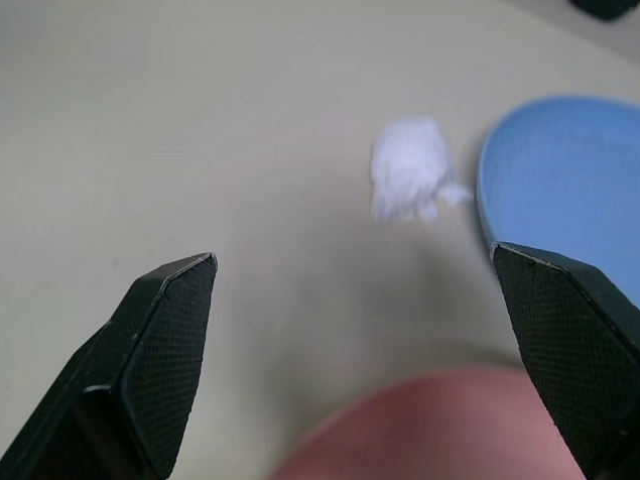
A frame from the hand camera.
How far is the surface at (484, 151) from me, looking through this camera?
approx. 228 mm
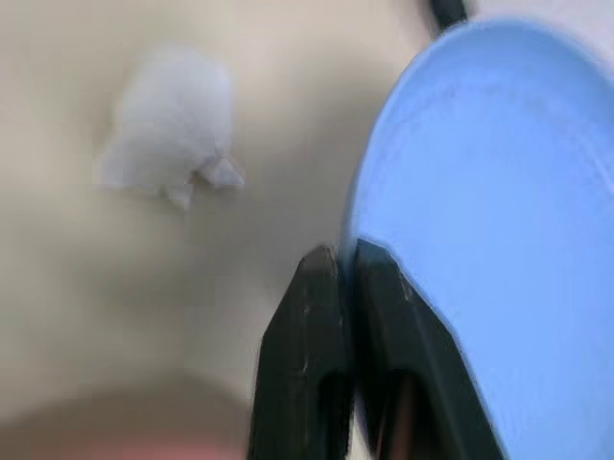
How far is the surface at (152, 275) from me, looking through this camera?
approx. 150 mm
